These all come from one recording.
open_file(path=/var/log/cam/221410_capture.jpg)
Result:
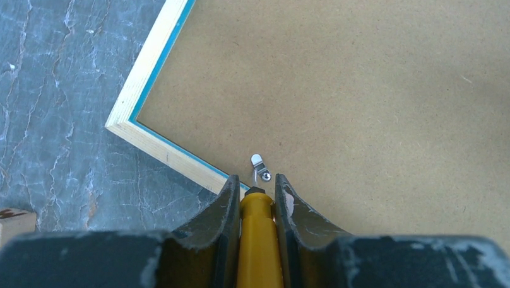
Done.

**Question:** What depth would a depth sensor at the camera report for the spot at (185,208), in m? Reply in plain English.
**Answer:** The camera sees the spot at (185,208) at a depth of 0.223 m.

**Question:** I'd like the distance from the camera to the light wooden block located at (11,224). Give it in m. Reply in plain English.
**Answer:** The scene depth at the light wooden block located at (11,224) is 0.222 m.

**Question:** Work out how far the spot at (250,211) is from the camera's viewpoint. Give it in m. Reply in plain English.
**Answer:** The depth of the spot at (250,211) is 0.096 m.

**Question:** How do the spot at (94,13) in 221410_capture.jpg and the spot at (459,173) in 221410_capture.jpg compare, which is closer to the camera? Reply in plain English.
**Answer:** For the spot at (94,13) in 221410_capture.jpg versus the spot at (459,173) in 221410_capture.jpg, closer to the camera is the spot at (459,173) in 221410_capture.jpg.

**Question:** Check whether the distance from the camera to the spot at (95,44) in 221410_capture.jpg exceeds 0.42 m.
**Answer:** No.

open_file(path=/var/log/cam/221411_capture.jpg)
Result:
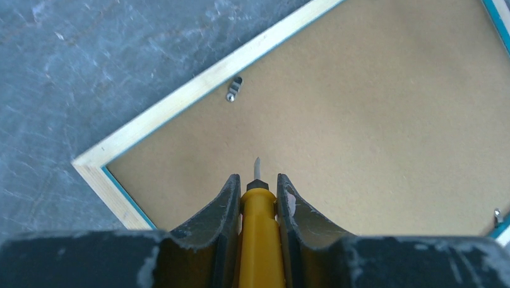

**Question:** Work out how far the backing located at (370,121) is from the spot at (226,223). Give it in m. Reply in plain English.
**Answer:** The straight-line distance between the backing located at (370,121) and the spot at (226,223) is 0.225 m.

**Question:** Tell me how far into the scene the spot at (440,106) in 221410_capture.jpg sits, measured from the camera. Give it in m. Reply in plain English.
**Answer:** The depth of the spot at (440,106) in 221410_capture.jpg is 0.183 m.

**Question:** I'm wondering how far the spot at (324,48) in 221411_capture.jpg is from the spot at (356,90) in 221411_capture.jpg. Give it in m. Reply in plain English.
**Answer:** As the crow flies, the spot at (356,90) in 221411_capture.jpg to the spot at (324,48) in 221411_capture.jpg is 0.051 m.

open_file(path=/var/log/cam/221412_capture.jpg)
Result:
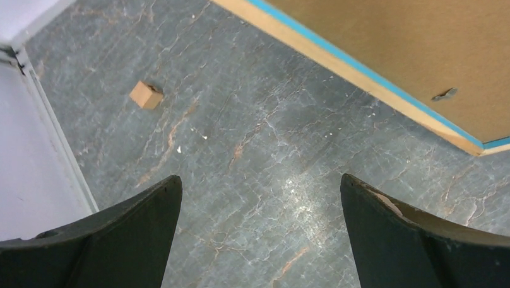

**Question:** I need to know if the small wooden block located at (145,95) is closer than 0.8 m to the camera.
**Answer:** Yes.

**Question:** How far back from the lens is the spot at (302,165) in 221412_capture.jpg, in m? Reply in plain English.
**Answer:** The z-distance from the camera to the spot at (302,165) in 221412_capture.jpg is 0.380 m.

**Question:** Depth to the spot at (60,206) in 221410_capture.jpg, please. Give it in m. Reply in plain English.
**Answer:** From where the picture was taken, the spot at (60,206) in 221410_capture.jpg is about 0.240 m away.

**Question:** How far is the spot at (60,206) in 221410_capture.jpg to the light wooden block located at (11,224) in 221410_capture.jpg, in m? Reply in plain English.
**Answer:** The 3D distance between the spot at (60,206) in 221410_capture.jpg and the light wooden block located at (11,224) in 221410_capture.jpg comes to 0.033 m.

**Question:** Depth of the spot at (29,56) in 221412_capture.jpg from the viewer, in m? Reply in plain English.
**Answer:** From where the picture was taken, the spot at (29,56) in 221412_capture.jpg is about 0.503 m away.

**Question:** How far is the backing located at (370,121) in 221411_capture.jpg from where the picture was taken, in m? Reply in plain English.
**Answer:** In camera coordinates, the backing located at (370,121) in 221411_capture.jpg has a depth of 0.266 m.

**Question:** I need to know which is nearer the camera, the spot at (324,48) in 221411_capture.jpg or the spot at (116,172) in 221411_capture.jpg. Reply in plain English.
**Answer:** Of the spot at (324,48) in 221411_capture.jpg and the spot at (116,172) in 221411_capture.jpg, the one in front from the camera's view is the spot at (116,172) in 221411_capture.jpg.

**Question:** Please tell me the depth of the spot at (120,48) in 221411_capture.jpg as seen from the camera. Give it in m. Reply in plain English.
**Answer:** The z-distance from the camera to the spot at (120,48) in 221411_capture.jpg is 0.229 m.

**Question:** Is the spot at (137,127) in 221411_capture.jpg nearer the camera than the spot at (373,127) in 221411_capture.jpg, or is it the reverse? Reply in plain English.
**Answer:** The nearer to the camera, of the spot at (137,127) in 221411_capture.jpg and the spot at (373,127) in 221411_capture.jpg, is the spot at (137,127) in 221411_capture.jpg.

